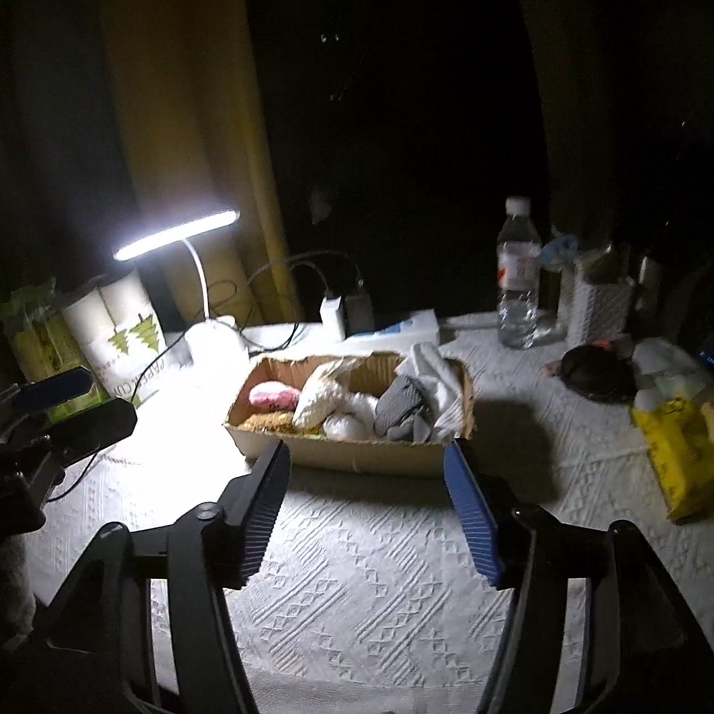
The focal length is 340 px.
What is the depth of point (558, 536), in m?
0.067
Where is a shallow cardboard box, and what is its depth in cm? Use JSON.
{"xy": [360, 459], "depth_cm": 32.8}
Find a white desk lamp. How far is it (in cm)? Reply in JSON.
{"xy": [177, 236], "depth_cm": 32.9}
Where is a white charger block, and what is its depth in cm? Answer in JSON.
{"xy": [333, 313], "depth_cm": 50.4}
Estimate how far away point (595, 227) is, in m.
0.826
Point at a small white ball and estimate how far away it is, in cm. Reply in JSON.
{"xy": [343, 426], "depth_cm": 35.1}
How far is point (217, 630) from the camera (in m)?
0.042
